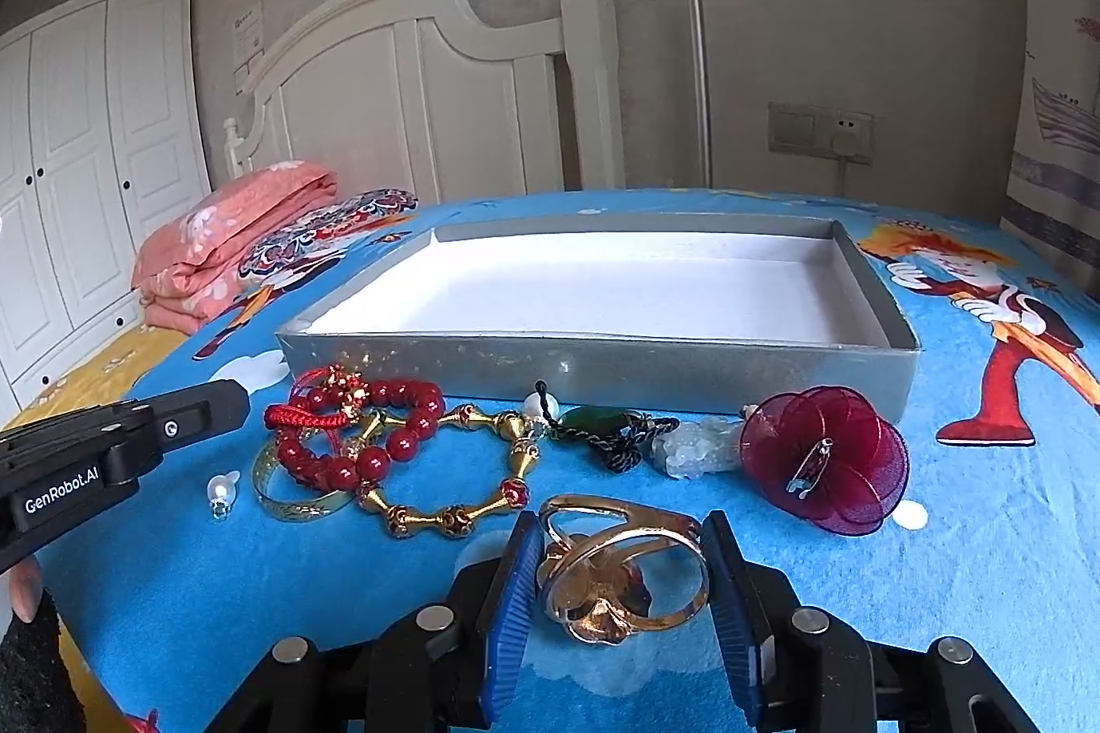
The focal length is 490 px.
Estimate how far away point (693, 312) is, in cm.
24.6
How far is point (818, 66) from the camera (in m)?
0.608
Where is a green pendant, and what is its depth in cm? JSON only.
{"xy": [601, 426], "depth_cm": 16.9}
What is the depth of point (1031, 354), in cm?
20.2
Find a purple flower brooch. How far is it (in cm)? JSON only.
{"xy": [825, 462], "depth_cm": 12.1}
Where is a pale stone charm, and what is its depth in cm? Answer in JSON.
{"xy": [697, 450], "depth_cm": 15.0}
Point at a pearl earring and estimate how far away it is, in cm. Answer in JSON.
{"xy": [222, 494], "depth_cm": 15.0}
